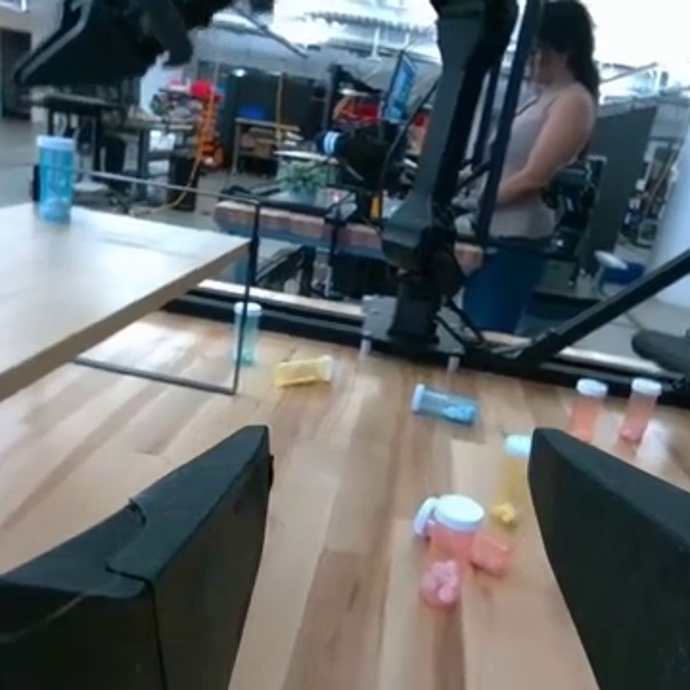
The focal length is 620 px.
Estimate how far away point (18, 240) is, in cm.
39.9
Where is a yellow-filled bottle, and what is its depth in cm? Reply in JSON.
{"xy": [301, 372], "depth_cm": 62.9}
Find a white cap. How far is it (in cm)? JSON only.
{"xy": [459, 514], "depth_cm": 34.2}
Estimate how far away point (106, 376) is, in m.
0.571
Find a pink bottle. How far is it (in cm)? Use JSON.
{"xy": [646, 390], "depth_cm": 61.6}
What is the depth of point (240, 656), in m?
0.300
